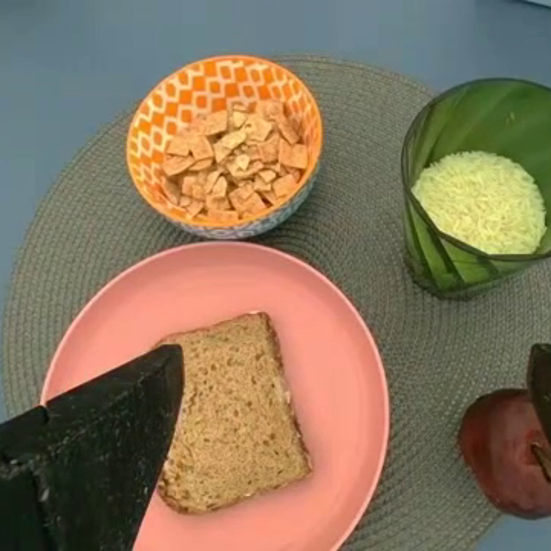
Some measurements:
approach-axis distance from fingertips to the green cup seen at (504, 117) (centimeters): 16.0
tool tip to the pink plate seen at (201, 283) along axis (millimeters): 194
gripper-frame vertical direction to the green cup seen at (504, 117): up
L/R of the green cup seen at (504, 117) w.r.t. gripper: right
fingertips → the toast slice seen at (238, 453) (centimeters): 19.2
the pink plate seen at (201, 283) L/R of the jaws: left
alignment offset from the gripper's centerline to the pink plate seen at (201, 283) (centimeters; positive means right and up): (-7.7, -5.6)
